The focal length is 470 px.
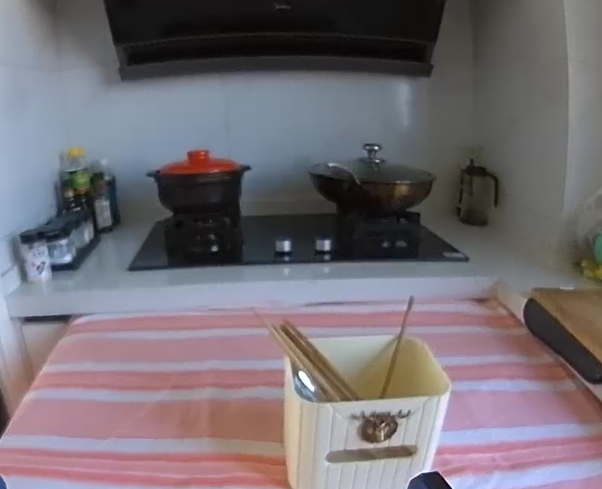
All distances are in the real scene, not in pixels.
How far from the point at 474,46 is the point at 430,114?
0.289 m

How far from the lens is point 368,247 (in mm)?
1097

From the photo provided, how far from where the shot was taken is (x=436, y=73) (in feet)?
4.598

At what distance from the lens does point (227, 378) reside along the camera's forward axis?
0.659m

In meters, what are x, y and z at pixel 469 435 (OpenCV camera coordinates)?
(0.223, 0.227, 0.544)

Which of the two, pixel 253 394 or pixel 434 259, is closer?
pixel 253 394

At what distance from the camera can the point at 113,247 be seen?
3.658 feet

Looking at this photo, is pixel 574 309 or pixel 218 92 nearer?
pixel 574 309

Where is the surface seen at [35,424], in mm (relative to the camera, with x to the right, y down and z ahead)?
(-347, 230, 522)

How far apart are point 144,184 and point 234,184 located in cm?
39.8

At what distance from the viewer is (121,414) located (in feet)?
1.843

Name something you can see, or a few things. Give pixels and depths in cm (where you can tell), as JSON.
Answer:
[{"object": "single stick", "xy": [400, 337], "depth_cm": 53.8}, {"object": "spoon bowl", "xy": [306, 384]}, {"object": "lidded wok", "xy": [371, 186], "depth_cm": 105.3}, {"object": "cream ribbed utensil holder", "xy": [366, 427], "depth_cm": 42.1}, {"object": "hob", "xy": [297, 242], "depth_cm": 112.0}, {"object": "red lid", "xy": [199, 164], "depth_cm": 109.0}]

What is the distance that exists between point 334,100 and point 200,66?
1.319 feet

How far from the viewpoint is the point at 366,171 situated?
1.101 metres

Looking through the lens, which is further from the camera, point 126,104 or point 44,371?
point 126,104

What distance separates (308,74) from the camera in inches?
53.49

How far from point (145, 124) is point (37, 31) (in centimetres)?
43.0

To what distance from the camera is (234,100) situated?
1348mm
